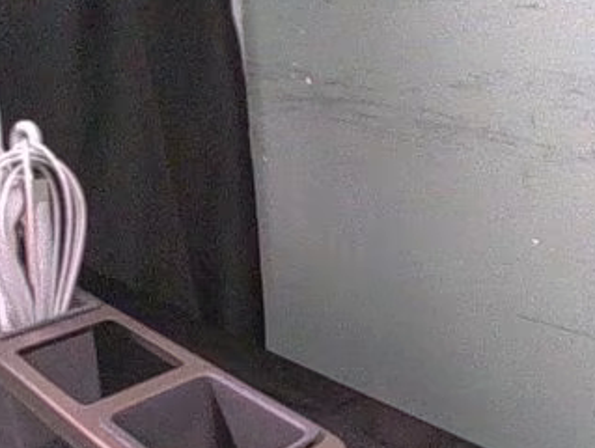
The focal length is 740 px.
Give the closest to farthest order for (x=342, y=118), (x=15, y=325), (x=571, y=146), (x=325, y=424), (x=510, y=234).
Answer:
(x=15, y=325) < (x=325, y=424) < (x=571, y=146) < (x=510, y=234) < (x=342, y=118)

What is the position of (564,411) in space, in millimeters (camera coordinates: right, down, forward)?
(294, 207, 788)

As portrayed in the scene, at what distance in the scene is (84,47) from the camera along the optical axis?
925mm

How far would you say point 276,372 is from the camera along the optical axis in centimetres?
60.6

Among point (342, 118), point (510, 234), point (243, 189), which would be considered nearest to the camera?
point (510, 234)

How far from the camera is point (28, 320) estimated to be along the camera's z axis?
0.344 metres

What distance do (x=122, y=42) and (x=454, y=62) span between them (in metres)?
0.423

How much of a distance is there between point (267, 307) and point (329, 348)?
0.124 metres

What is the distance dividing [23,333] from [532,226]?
569 mm

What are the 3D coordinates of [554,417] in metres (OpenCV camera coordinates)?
(0.288, 0.216, 0.798)

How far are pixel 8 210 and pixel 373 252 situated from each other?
0.625 m

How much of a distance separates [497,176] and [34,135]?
1.745 feet

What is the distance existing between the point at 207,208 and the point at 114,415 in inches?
30.31

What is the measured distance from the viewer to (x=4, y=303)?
0.371 m

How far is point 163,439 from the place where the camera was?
0.281 metres

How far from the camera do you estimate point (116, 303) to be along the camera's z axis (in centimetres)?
75.9

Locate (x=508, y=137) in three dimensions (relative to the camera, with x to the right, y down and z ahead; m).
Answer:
(0.218, -0.090, 0.753)

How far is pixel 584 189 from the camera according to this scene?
70.8 centimetres

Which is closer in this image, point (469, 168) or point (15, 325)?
point (15, 325)

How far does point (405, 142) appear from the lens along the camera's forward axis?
846 mm

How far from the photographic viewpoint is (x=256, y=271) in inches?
42.19

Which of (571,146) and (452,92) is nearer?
(571,146)
